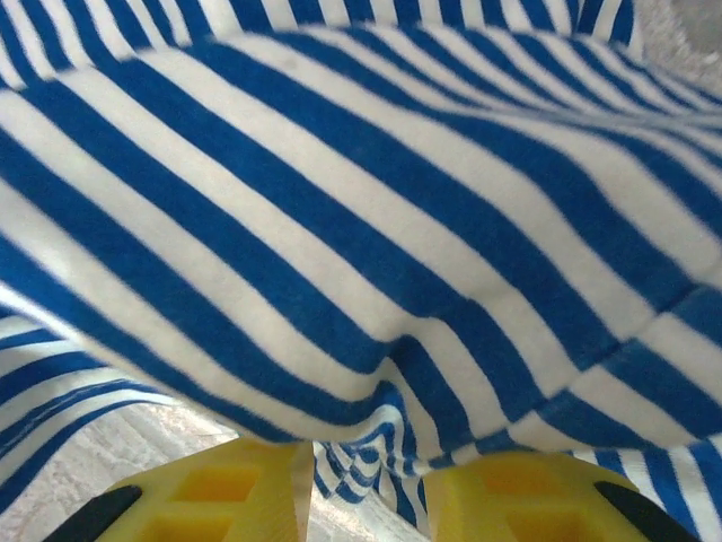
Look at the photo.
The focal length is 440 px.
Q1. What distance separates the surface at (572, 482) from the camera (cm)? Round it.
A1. I'd say 6 centimeters.

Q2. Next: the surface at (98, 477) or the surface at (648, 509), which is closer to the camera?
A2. The surface at (648, 509) is nearer.

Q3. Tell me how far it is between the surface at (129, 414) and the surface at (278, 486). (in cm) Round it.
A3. Best guess: 10 centimeters.

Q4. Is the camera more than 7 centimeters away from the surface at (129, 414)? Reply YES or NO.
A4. YES.

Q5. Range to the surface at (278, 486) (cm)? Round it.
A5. Depth: 7 centimeters.

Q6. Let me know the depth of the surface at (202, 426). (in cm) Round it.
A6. It's roughly 14 centimeters from the lens.

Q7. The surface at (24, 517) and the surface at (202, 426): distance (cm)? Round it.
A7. It comes to 7 centimeters.

